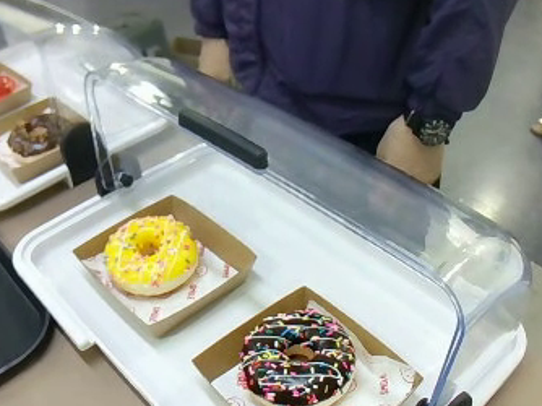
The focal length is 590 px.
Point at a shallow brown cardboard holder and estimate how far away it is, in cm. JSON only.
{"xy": [219, 241], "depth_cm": 59.0}
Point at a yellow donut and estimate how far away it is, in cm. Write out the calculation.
Position in the image: (151, 255)
Edge pixels: (106, 255), (197, 255)
Size in pixels = 197 - 106 = 91 px
Real size ≈ 8.9 cm
Depth = focal length · real size / size in pixels = 590 · 8.9 / 91 = 57.7 cm
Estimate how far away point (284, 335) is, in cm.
47.2
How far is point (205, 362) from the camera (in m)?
0.479
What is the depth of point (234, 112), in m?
0.442
